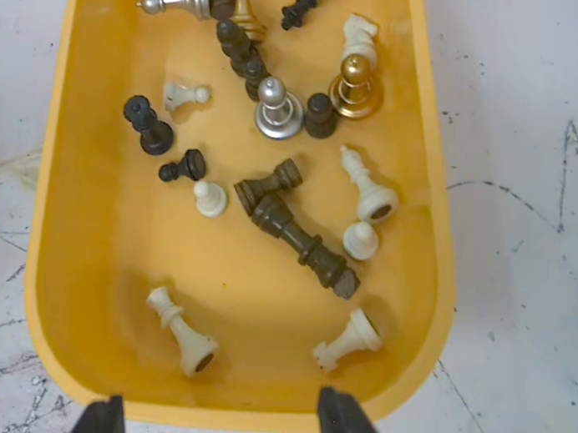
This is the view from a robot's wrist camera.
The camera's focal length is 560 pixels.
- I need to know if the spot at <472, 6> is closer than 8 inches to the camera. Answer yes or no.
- No
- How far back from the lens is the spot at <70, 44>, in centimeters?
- Roughly 24.8 centimeters.
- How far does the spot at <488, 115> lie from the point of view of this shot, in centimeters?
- It's roughly 28.5 centimeters from the lens.
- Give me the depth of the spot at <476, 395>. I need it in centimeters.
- Roughly 26.1 centimeters.
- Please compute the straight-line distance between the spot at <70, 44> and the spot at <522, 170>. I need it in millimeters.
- Around 219 millimeters, point to point.
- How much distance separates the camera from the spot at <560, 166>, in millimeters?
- Looks like 277 millimeters.
